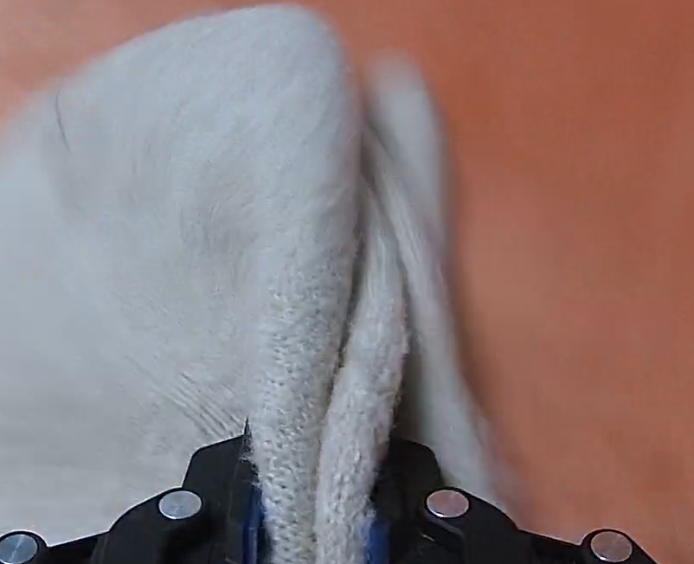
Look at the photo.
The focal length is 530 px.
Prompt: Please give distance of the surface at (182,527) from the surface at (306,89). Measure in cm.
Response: 10.6 cm

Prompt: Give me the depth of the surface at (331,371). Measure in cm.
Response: 10.2 cm

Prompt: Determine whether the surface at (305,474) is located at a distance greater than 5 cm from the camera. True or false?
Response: True

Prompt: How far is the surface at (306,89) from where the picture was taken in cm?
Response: 13.2 cm

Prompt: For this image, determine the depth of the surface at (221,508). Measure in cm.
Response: 8.1 cm

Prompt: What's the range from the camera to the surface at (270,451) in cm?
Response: 9.0 cm

